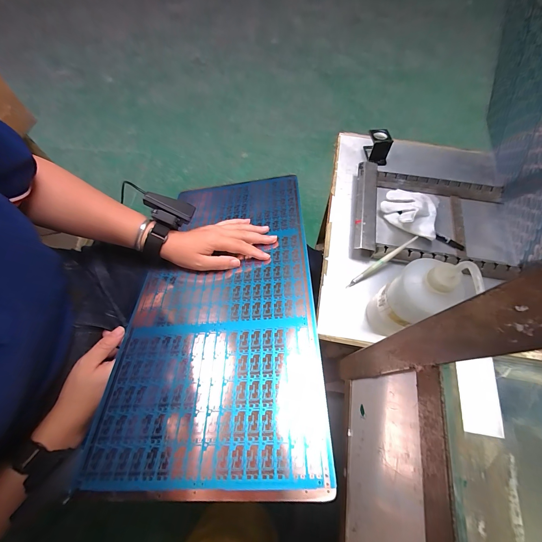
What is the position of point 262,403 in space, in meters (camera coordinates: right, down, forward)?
(-0.009, 0.139, 0.283)

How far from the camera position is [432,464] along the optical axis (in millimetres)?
132

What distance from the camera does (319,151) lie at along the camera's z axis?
125.1cm

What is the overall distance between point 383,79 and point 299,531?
189.2cm

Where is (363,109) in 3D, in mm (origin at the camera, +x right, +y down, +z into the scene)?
(484, -845, 1413)

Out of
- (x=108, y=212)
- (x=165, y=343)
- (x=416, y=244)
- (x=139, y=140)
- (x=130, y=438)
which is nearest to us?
(x=130, y=438)

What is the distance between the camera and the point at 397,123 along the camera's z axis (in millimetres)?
1412

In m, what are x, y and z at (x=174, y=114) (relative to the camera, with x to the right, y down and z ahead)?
(-0.521, -0.849, 1.459)

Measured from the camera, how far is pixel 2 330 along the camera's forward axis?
0.738 feet

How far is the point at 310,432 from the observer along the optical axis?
0.861ft

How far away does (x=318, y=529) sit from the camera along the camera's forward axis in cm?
70.2

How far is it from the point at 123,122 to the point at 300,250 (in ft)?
4.644

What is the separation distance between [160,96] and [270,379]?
5.582 ft

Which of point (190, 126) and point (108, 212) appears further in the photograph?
point (190, 126)

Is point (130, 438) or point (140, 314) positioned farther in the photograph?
point (140, 314)

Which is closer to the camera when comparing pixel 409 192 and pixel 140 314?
pixel 140 314

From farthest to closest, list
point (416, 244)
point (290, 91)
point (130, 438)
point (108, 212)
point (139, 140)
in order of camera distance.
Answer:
point (290, 91) > point (139, 140) > point (416, 244) > point (108, 212) > point (130, 438)

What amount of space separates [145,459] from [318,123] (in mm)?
1458

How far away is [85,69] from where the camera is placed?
1.523 metres

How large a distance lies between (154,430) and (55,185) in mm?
325

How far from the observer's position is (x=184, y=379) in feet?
1.011

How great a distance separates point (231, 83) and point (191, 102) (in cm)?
25.3

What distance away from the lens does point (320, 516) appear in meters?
0.709
